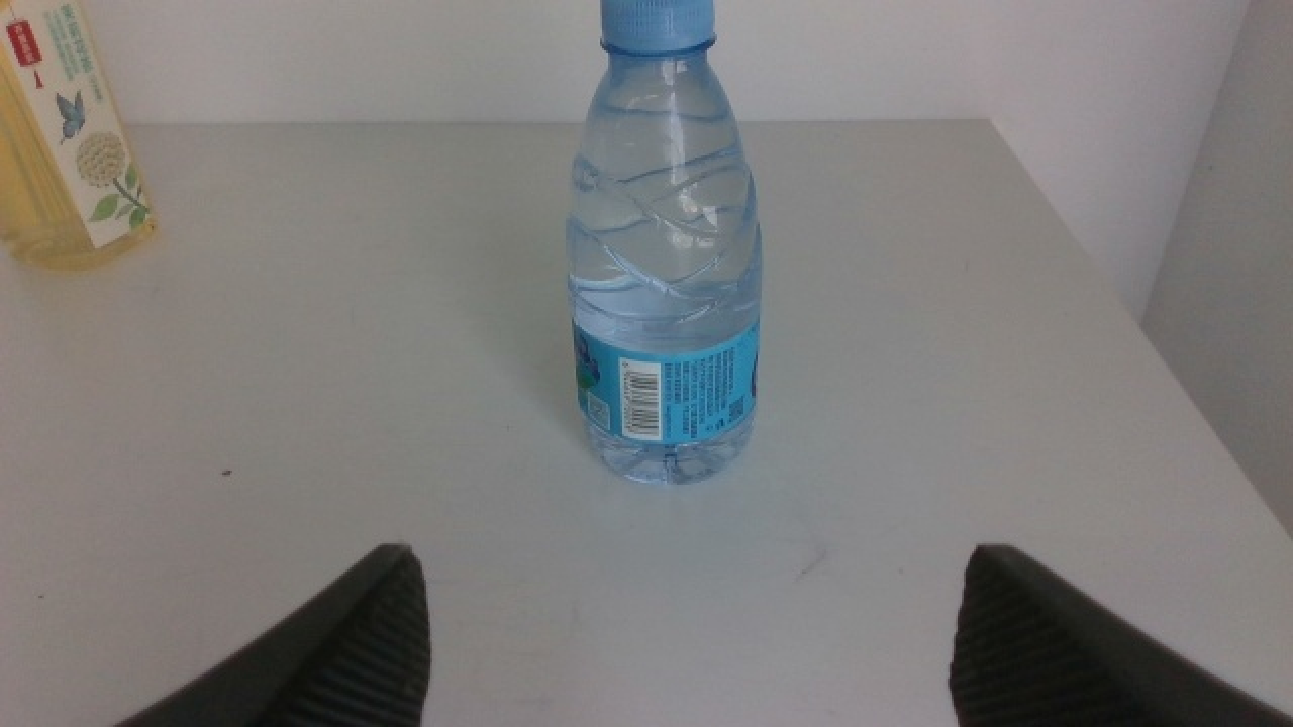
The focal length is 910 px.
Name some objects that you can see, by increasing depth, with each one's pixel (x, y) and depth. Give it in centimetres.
clear plastic water bottle: [665, 241], 26.9 cm
yellow liquid bottle: [73, 196], 44.5 cm

